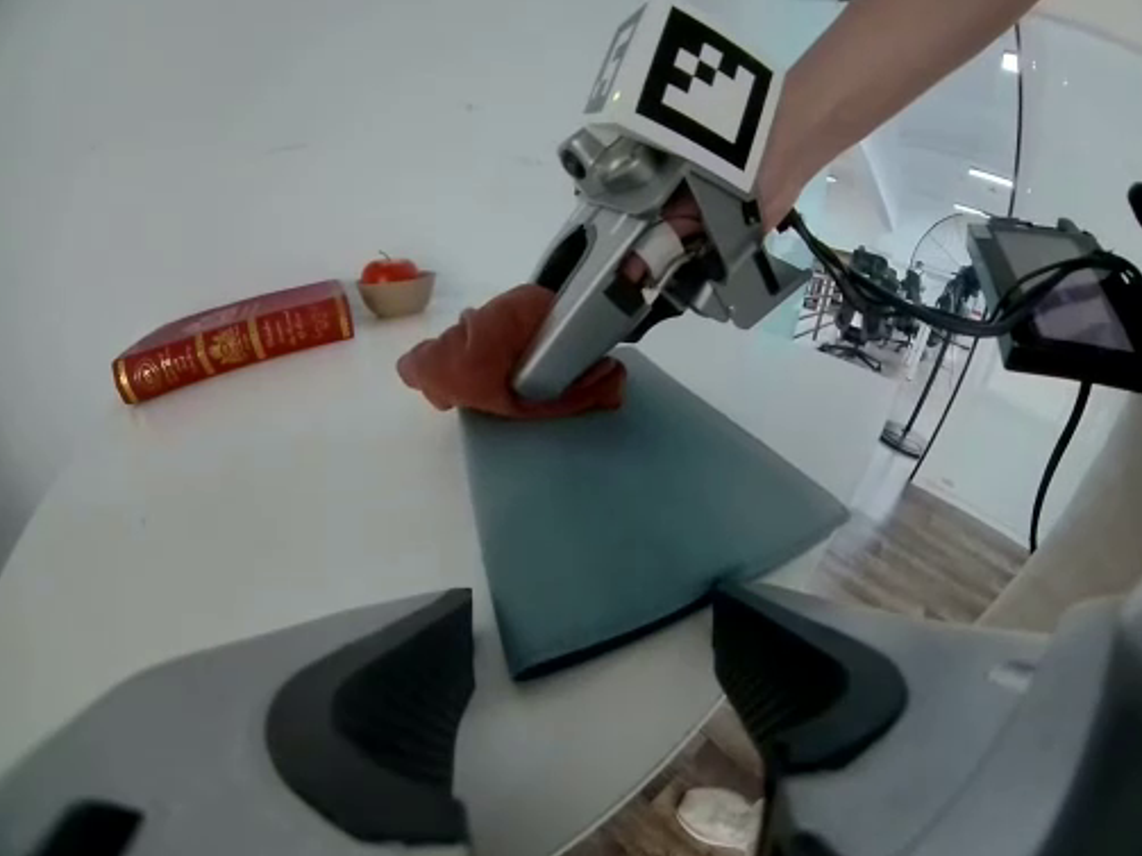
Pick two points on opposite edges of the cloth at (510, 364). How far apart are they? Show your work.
Actual size ≈ 6.7 cm
Edges: (510, 291), (510, 418)
Size in pixels = 418 - 291 = 127 px
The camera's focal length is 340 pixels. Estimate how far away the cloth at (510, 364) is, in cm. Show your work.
Distance = focal length · actual size / size in pixels = 340 · 6.7 / 127 = 17.9 cm
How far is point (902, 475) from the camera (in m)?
1.632
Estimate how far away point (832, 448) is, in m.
0.217
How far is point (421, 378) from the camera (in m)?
0.165
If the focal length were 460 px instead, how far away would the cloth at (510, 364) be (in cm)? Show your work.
Distance = focal length · actual size / size in pixels = 460 · 6.7 / 127 = 24.3 cm
